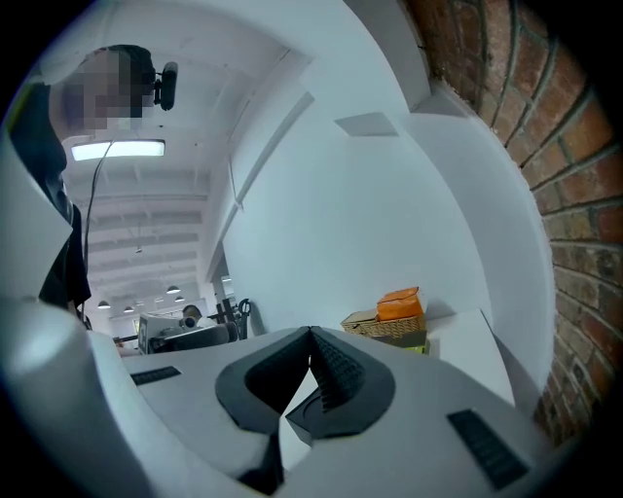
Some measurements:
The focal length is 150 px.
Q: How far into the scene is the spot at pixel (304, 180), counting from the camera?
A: About 0.813 m.
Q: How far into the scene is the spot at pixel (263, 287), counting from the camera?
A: About 1.268 m.
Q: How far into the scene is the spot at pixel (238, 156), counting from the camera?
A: About 1.324 m.
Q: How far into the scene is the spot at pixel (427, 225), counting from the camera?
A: About 0.436 m.
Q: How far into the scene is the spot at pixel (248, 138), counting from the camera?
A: About 1.146 m.
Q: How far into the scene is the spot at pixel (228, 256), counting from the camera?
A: About 1.908 m.
